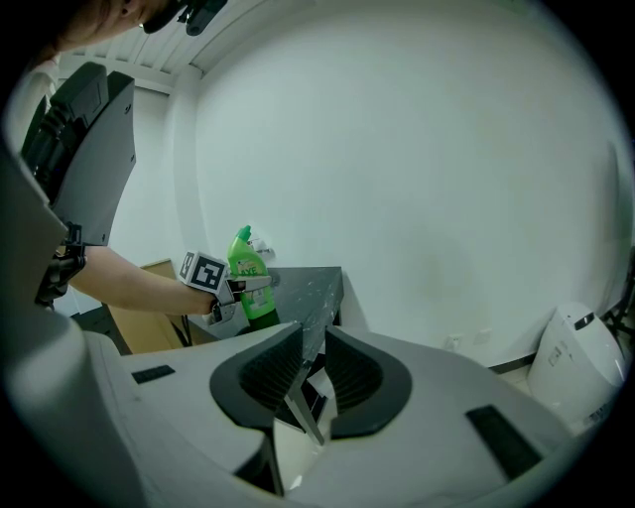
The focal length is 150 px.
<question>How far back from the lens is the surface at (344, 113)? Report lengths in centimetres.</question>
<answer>It's 48.3 cm away.</answer>
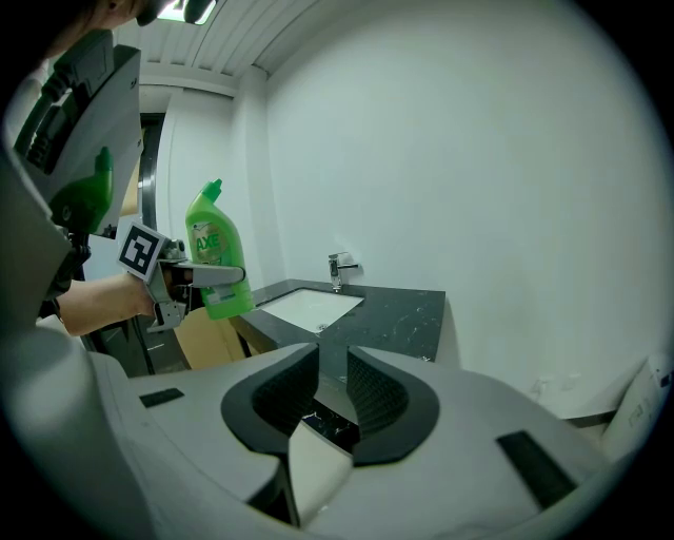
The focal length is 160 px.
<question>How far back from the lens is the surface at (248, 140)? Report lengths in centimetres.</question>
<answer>It's 86.3 cm away.</answer>
